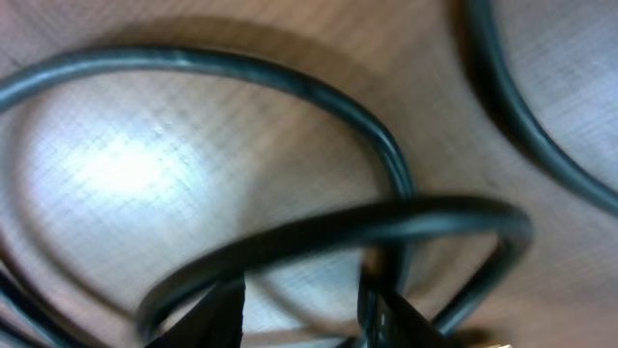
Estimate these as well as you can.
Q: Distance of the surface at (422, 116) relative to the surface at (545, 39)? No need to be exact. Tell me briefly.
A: The 3D distance between the surface at (545, 39) and the surface at (422, 116) comes to 30mm.
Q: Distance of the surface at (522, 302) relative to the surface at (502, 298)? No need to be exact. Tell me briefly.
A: The 3D distance between the surface at (502, 298) and the surface at (522, 302) comes to 7mm.
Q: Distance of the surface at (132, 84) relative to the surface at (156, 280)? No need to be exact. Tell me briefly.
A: The 3D distance between the surface at (156, 280) and the surface at (132, 84) comes to 67mm.
